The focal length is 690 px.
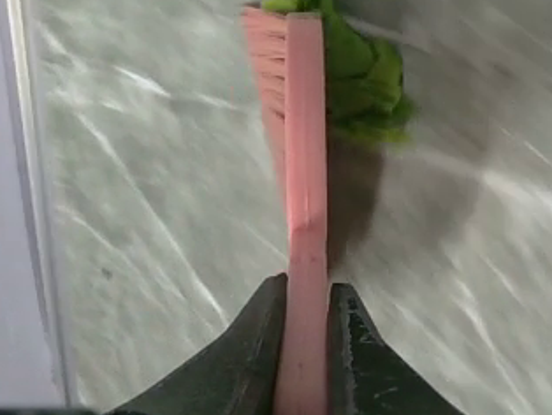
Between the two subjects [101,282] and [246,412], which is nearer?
[246,412]

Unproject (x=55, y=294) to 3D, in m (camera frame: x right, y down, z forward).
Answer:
(-0.141, 0.056, 0.457)

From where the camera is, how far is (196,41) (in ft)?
0.92

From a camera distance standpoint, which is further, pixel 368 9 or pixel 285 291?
pixel 368 9

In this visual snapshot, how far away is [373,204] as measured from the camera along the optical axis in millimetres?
254

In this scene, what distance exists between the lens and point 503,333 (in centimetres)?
23.9

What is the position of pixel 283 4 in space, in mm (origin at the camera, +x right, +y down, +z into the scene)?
(3, -68, 232)

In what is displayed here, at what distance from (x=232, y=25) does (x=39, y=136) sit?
169 millimetres

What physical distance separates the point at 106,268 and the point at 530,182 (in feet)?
0.85

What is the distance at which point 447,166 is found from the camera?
227 millimetres

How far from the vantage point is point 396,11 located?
217 mm

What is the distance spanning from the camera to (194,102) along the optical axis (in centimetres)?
29.5

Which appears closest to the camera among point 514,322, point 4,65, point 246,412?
point 246,412

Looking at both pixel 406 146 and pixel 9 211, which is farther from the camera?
pixel 9 211

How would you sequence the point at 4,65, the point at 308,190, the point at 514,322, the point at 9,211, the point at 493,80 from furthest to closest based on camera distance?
1. the point at 9,211
2. the point at 4,65
3. the point at 514,322
4. the point at 493,80
5. the point at 308,190

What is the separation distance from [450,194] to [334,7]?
7.4 centimetres

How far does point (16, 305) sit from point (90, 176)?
153mm

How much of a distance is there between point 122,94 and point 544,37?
19.8cm

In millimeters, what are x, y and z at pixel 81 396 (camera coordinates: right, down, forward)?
(-134, 132, 493)

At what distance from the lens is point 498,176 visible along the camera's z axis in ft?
0.71

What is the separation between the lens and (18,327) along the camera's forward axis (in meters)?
0.48

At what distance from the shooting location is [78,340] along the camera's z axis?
457 mm

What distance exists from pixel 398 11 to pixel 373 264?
0.10m
